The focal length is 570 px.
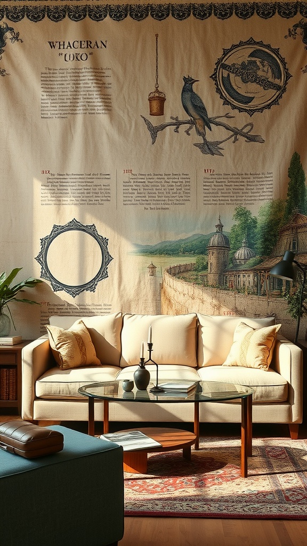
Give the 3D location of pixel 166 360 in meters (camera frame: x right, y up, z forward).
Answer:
(0.10, -0.69, 4.52)

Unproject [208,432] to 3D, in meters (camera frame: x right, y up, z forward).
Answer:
(0.40, -1.16, 4.12)

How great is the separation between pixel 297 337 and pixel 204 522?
250cm

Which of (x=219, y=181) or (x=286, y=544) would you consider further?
(x=219, y=181)

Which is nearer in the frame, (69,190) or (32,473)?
(32,473)

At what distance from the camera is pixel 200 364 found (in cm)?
458

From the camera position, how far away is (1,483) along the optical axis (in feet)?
6.43

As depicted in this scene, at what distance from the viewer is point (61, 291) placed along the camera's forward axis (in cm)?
501

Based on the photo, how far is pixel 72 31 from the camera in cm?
504

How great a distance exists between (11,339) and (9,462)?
8.40 feet

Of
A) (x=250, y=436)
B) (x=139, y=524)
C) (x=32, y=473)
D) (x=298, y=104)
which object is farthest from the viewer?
(x=298, y=104)

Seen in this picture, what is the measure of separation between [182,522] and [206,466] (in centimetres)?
75

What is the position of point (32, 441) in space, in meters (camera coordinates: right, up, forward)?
(-0.46, -0.64, 2.14)

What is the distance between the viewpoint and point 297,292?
16.0 feet

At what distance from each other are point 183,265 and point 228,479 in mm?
2232

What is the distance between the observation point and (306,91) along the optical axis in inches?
194

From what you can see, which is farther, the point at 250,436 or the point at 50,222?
the point at 50,222

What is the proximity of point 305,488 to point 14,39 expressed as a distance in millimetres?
4345

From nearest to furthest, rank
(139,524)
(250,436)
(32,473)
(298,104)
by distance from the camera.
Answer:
(32,473) < (139,524) < (250,436) < (298,104)

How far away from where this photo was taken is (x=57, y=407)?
13.1ft

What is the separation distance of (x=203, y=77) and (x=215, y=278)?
1776 millimetres

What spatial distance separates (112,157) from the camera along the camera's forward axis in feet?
16.5

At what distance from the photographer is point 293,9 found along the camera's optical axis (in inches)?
195
